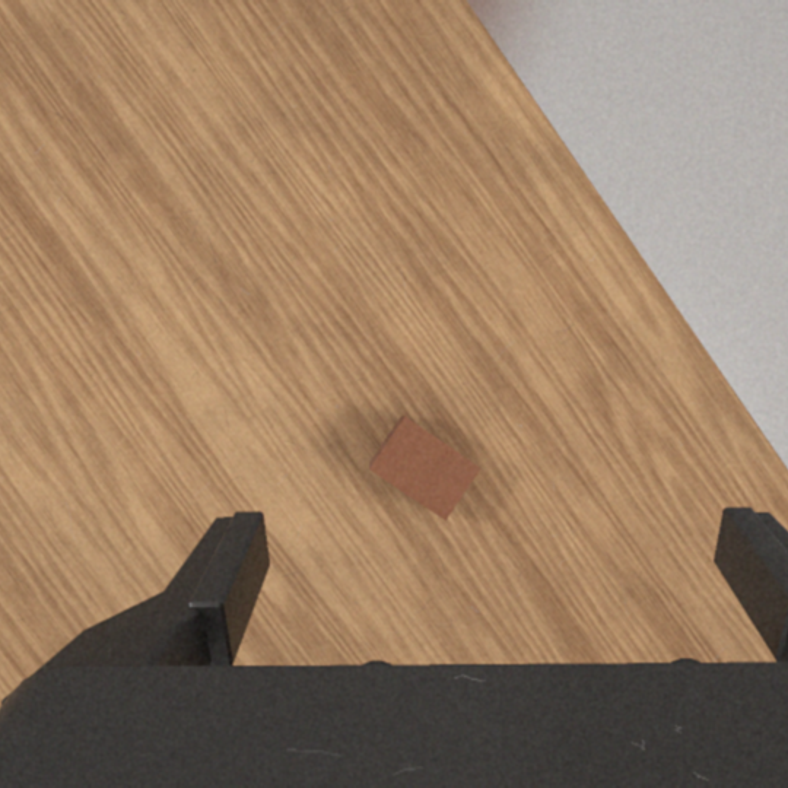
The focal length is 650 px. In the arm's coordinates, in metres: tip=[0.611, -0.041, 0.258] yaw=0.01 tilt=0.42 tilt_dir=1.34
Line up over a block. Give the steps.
Block: at (423, 467)
Spot straight below the gripper: (409, 449)
Error right in the picture: about 0.008 m
Error up in the picture: about -0.010 m
Picture right, in the arm's axes = (cos(yaw), sin(yaw)) = (cos(0.01), sin(0.01)) = (1.000, 0.010)
Picture up, in the arm's axes = (-sin(yaw), cos(yaw)) = (-0.010, 1.000)
Move = error right * picture right + error up * picture up = 0.008 * (1.000, 0.010) + (-0.010) * (-0.010, 1.000) = (0.008, -0.010) m
New position = tip + move = (0.611, -0.041) + (0.008, -0.010) = (0.619, -0.051) m
Distance to move = sqrt(0.008^2 + (-0.010)^2) = 0.013 m
Lined up before the move (within 0.02 m)? 0.013 < 0.02, so yes
